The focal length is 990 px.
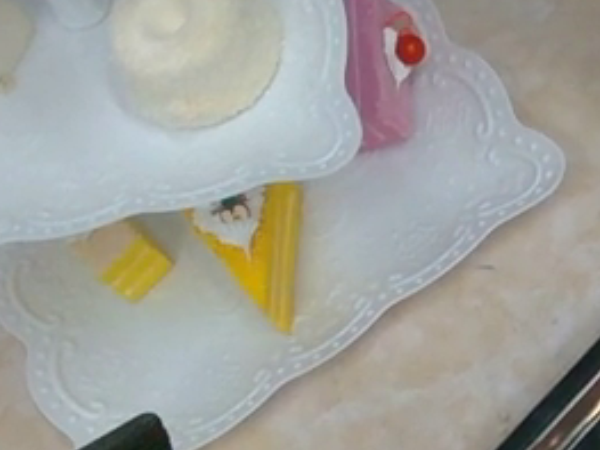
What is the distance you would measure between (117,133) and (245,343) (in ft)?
0.420

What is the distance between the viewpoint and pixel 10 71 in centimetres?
37.4

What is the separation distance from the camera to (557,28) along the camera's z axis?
0.458m

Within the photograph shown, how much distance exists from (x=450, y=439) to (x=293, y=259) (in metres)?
0.109

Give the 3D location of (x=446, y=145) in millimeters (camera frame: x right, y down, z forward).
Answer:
(67, -36, 445)

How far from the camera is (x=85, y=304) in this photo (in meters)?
0.475

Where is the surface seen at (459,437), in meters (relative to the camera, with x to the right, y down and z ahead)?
(0.066, 0.087, 0.394)

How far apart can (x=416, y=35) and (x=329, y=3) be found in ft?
0.437

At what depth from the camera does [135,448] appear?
5.30 inches

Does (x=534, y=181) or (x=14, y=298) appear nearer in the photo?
(x=534, y=181)

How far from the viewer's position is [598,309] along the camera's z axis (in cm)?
39.4

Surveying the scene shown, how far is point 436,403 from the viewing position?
40.4 centimetres

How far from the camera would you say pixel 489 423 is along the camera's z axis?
39.1 centimetres

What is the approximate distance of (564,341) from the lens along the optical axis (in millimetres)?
394

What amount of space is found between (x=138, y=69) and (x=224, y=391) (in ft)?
0.527

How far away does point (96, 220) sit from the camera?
330mm

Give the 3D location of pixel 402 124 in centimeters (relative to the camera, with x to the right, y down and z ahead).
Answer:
(4.7, -4.5, 44.7)

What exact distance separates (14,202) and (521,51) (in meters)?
0.238

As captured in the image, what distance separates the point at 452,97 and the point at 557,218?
75 mm
